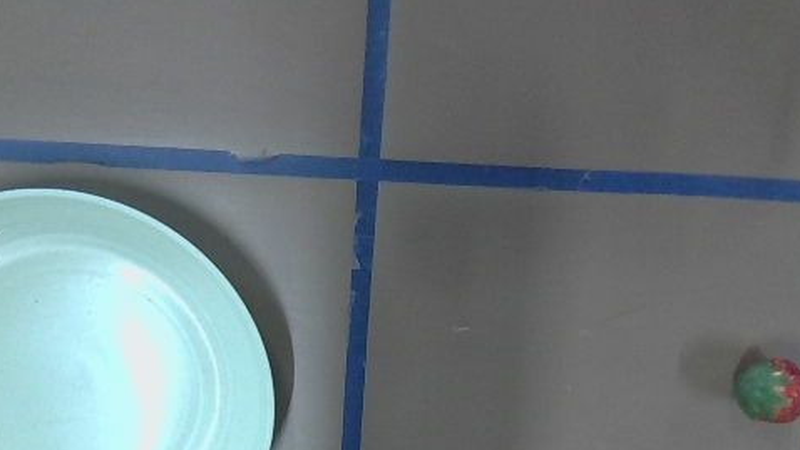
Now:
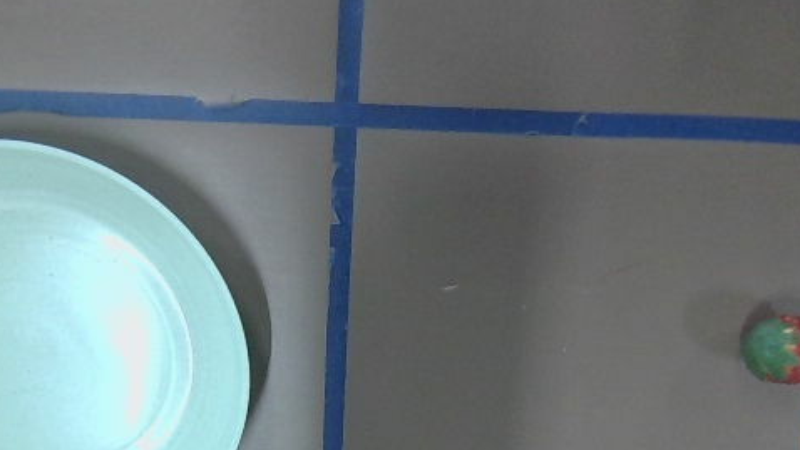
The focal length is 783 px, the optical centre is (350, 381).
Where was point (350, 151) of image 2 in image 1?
[371, 202]
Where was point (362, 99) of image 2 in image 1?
[383, 155]
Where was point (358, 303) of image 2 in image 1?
[376, 342]
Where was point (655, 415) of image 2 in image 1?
out of view
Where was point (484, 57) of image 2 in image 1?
[497, 119]
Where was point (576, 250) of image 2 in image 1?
[580, 295]
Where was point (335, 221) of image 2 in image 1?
[356, 266]
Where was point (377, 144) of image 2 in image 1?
[396, 196]
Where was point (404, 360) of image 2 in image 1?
[418, 396]
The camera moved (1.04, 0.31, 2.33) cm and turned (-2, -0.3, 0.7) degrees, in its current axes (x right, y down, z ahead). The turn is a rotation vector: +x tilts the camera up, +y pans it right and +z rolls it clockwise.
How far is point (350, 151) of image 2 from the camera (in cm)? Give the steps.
In image 1: (371, 202)
Lens distortion: small
With the camera's turn undone = (371, 202) rotated by (2, 0.3, -0.7) degrees = (373, 173)
Parallax in x = 373 − 350 = 23 px
Pixels from centre = 373 − 350 = 23 px
Depth = (focal length × move right − pixels from centre × move ahead) / parallax = (783 × 1.04 − 23 × 2.33) / 23 = (814.32 − 53.59) / 23 = 760.73 / 23 = 33.1 cm
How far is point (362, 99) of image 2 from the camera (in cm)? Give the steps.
In image 1: (383, 155)
Lens distortion: small
With the camera's turn undone = (383, 155) rotated by (2, 0.3, -0.7) degrees = (385, 125)
Parallax in y = 125 − 99 = 26 px
Pixels from centre = 125 − 381 = -256 px
Depth = (focal length × move down − pixels from centre × move ahead) / parallax = (783 × 0.31 − (-256) × 2.33) / 26 = (242.73 − (-596.48)) / 26 = 839.21 / 26 = 32.3 cm
